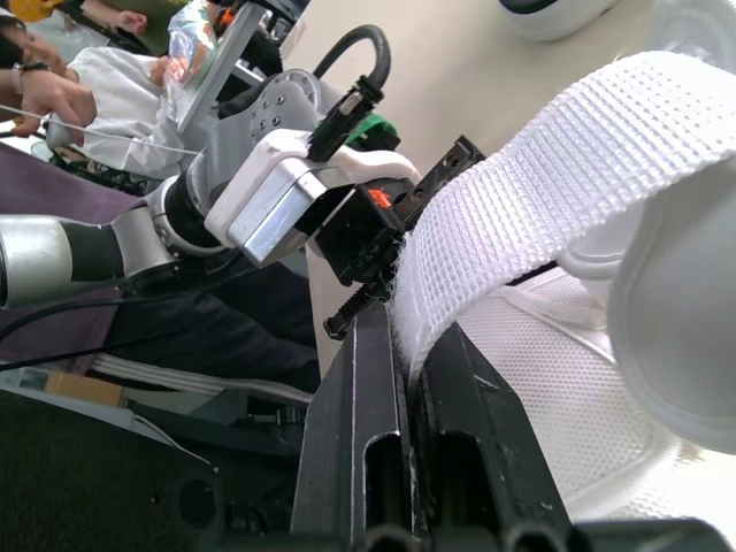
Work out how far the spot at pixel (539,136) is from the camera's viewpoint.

I'd say 67 millimeters.

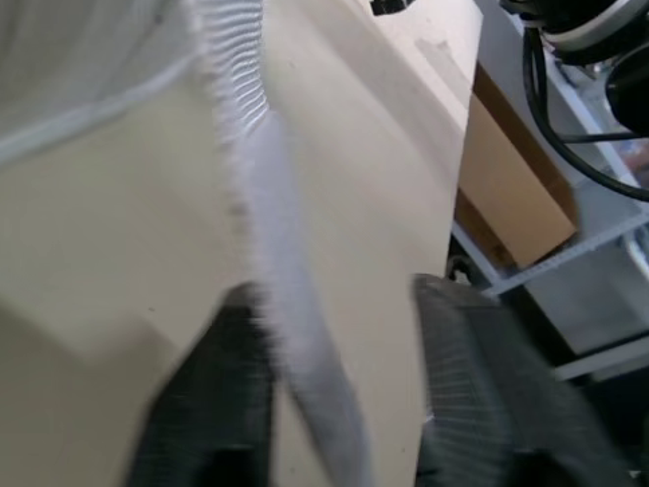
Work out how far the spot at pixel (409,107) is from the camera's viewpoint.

I'd say 326 millimeters.

